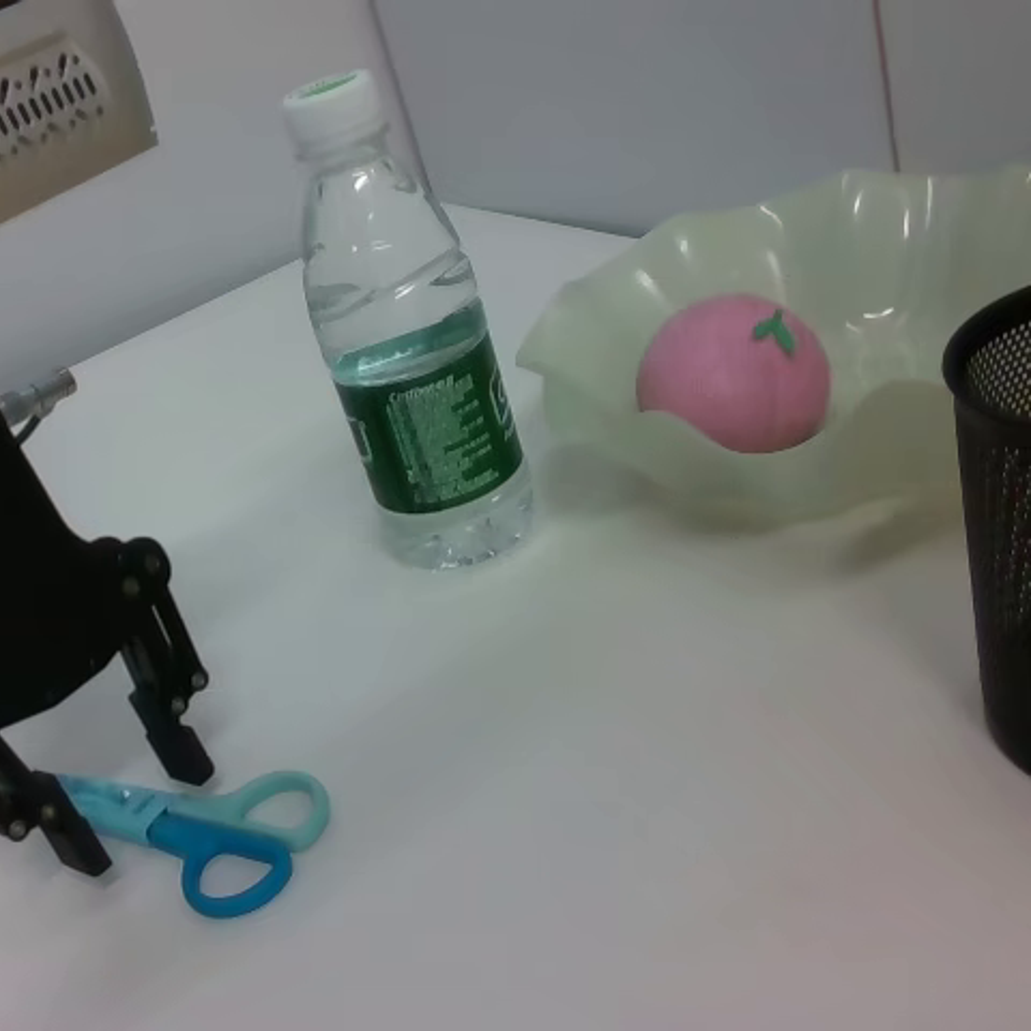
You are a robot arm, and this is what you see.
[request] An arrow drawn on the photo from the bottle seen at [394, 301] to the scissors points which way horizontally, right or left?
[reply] left
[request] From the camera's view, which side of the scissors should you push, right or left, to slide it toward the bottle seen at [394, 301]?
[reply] left
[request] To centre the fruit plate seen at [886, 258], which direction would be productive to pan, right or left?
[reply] right
